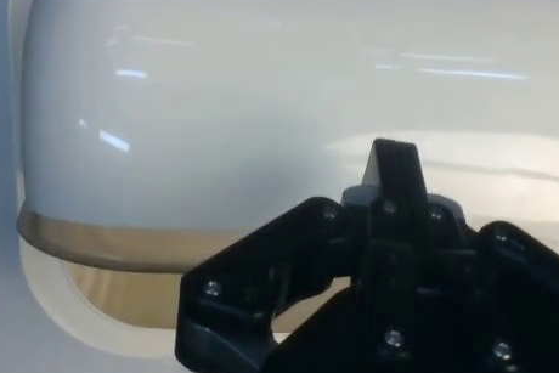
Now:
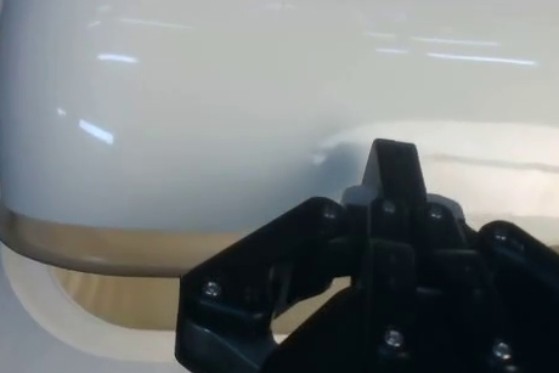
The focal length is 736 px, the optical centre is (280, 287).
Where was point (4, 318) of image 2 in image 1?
[16, 319]
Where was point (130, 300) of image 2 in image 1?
[138, 300]
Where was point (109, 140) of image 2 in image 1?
[126, 148]
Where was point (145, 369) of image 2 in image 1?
[150, 369]
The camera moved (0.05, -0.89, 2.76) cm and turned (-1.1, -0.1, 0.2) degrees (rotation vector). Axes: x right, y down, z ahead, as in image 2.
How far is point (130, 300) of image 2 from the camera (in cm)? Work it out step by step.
Same point in image 1: (138, 300)
Lens distortion: small
With the camera's turn undone = (138, 300) rotated by (1.1, 0.1, -0.2) degrees = (139, 286)
Parallax in y = 286 - 300 = -14 px
Pixels from centre = 286 - 287 = -1 px
Depth = (focal length * move down - pixels from centre * move ahead) / parallax = (736 * (-0.89) - (-1) * 2.76) / (-14) = (-655.04 - (-2.76)) / (-14) = -652.28 / (-14) = 46.6 cm
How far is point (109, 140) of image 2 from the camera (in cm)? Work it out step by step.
Same point in image 1: (126, 148)
Lens distortion: small
With the camera's turn undone = (126, 148) rotated by (1.1, 0.1, -0.2) degrees = (126, 134)
Parallax in x = 126 - 109 = 17 px
Pixels from centre = 126 - 280 = -154 px
Depth = (focal length * move right - pixels from centre * move ahead) / parallax = (736 * 0.05 - (-154) * 2.76) / 17 = (36.8 - (-425.04)) / 17 = 461.84 / 17 = 27.2 cm
